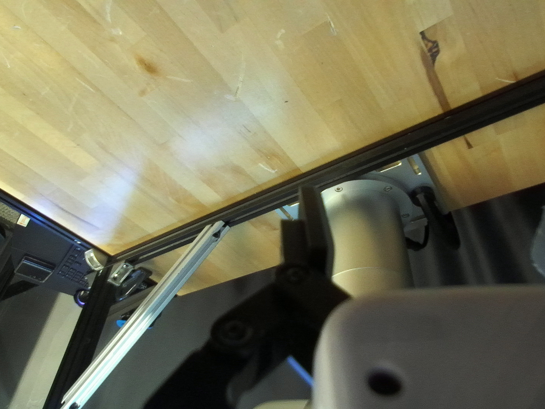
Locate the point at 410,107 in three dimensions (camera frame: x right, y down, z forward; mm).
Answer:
(134, -94, 387)

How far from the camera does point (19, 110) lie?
419 millimetres

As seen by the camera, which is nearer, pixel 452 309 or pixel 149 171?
pixel 452 309

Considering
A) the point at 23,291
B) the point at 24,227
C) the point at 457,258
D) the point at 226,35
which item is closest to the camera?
the point at 226,35

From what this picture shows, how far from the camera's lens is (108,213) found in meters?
0.546

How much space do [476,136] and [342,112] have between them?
14.2 cm

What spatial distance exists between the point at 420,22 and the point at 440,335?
313 mm

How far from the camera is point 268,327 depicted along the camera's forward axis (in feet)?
0.343

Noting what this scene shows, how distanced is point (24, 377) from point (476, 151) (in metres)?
2.264

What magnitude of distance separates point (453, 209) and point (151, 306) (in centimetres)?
39.8

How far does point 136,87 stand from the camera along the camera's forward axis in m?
0.387

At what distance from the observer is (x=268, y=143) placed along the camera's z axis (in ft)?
1.419

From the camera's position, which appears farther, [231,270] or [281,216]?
[231,270]

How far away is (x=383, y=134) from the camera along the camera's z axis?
41.5cm

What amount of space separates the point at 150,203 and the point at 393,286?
12.61 inches

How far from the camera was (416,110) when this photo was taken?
0.388 meters

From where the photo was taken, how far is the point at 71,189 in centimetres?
51.2

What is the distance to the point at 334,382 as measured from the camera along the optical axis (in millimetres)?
74

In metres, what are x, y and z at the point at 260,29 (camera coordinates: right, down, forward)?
(-0.010, -0.149, 0.336)

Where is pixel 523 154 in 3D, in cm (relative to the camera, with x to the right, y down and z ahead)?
(26.7, -5.3, 42.5)

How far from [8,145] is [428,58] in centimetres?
46.1

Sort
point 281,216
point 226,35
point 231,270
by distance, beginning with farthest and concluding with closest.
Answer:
point 231,270 > point 281,216 > point 226,35

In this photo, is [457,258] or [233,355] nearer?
[233,355]
